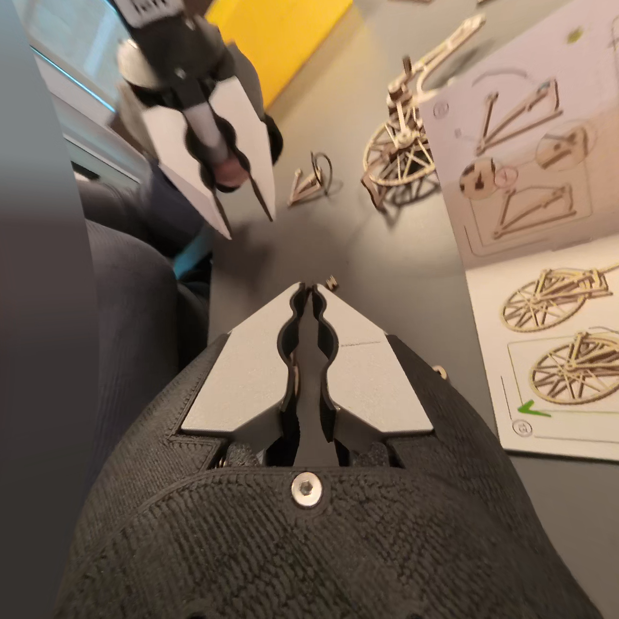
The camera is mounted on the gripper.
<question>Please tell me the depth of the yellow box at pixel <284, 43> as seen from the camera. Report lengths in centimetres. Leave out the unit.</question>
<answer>35.4</answer>
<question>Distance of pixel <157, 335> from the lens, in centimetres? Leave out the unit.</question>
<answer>25.5</answer>
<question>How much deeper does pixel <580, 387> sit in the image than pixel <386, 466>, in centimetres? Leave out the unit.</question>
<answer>4.5</answer>
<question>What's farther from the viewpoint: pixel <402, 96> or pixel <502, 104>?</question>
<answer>pixel <402, 96></answer>
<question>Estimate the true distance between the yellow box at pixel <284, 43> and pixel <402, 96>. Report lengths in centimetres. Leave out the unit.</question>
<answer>27.9</answer>
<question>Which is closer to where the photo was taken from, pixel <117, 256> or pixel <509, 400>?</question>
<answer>pixel <509, 400></answer>
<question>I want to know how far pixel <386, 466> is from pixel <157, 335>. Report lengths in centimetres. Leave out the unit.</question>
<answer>25.8</answer>
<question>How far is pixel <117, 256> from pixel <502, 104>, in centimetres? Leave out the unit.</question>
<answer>30.8</answer>
